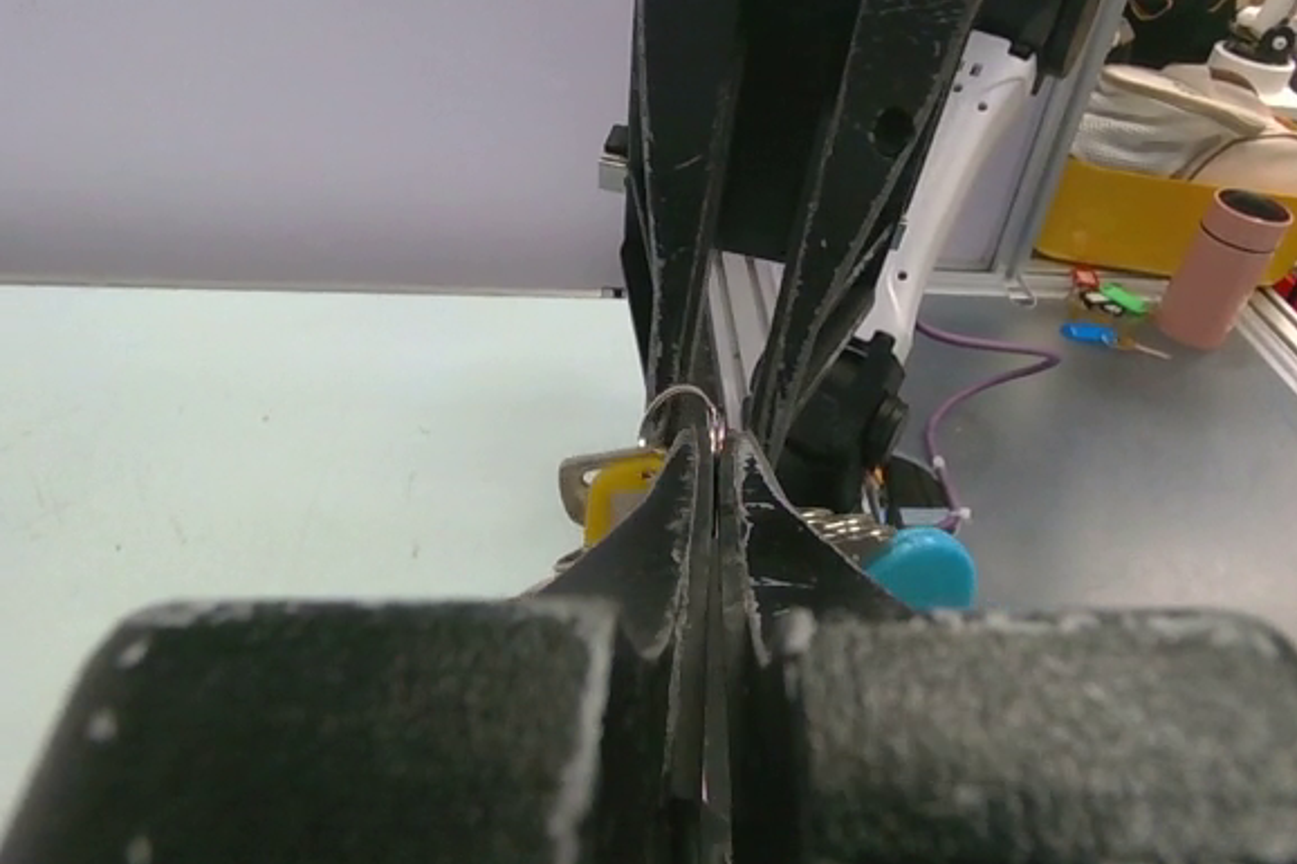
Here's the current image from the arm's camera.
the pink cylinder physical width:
60 mm
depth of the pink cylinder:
727 mm
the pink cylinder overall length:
143 mm
